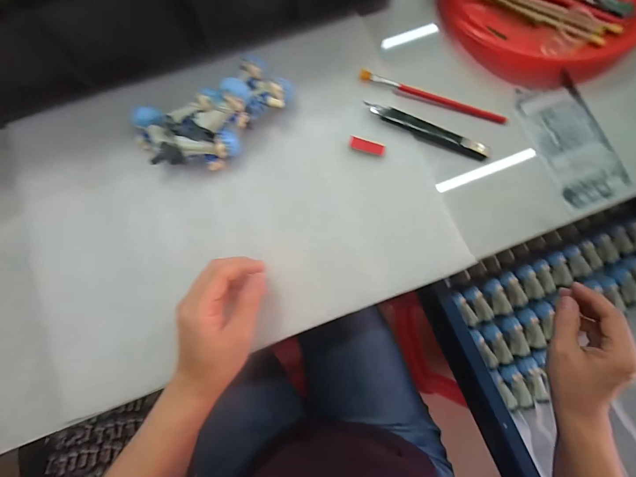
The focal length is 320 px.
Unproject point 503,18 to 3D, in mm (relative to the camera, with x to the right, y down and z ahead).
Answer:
(222, -263, 377)

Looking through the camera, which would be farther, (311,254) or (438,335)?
(438,335)

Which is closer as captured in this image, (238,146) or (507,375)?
(238,146)

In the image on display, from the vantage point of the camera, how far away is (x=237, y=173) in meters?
0.332

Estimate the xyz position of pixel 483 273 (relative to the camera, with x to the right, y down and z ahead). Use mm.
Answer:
(266, 56, 506)

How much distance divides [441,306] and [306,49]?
38.3cm

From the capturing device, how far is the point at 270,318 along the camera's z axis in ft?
0.994

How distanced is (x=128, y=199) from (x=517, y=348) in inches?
22.22

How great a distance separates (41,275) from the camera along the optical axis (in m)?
0.307

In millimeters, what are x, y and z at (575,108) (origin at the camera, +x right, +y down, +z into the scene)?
(290, -146, 355)

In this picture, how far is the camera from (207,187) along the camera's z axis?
329 mm

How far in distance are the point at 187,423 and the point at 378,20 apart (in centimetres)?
46.4

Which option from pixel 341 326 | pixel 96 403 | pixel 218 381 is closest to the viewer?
pixel 218 381

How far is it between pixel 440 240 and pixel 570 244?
0.357m

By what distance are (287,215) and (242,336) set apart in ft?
0.419

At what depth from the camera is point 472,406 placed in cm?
52.5

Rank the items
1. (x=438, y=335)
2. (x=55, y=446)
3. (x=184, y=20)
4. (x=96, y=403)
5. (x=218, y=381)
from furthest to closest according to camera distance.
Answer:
(x=55, y=446) → (x=438, y=335) → (x=184, y=20) → (x=96, y=403) → (x=218, y=381)

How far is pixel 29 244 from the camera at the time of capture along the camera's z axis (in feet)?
1.030

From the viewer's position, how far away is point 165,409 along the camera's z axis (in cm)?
25.6

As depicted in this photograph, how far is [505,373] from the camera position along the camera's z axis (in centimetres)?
48.2

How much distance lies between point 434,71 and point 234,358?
368mm

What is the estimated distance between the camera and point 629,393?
477mm
